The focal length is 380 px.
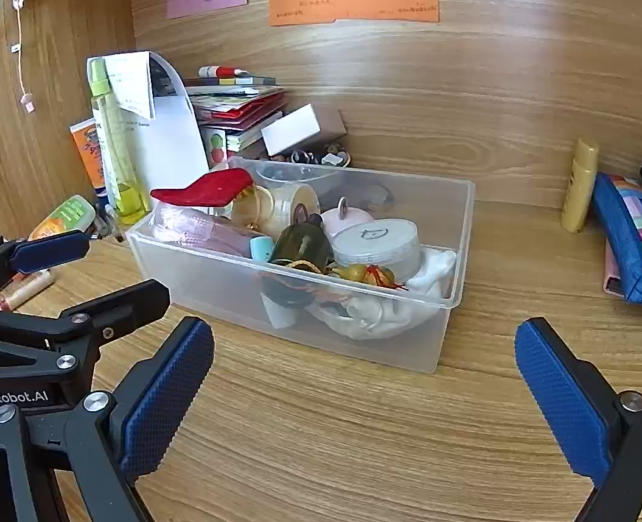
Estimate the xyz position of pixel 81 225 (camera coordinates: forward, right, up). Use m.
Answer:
(0.424, -0.317, 0.037)

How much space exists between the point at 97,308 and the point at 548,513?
0.799 feet

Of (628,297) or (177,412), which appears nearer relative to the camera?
(177,412)

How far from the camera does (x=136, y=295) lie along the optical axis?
148 millimetres

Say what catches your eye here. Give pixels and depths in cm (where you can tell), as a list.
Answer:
- clear plastic bin (302,320)
- yellow bottle (580,195): 31.6 cm

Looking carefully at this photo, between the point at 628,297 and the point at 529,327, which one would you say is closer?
the point at 529,327

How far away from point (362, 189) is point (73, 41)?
0.461 meters

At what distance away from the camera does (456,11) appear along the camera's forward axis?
311mm

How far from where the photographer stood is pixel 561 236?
34.6cm

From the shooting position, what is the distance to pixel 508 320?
0.271 m

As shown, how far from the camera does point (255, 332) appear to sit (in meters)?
0.295

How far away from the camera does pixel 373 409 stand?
0.228 meters

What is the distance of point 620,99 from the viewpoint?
0.923 feet

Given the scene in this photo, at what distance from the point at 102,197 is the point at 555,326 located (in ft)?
1.916

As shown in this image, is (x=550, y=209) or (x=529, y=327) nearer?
(x=529, y=327)

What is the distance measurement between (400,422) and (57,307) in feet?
1.149

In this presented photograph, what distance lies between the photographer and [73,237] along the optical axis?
20.4 centimetres

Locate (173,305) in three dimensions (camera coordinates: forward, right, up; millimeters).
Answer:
(327, -136, -43)
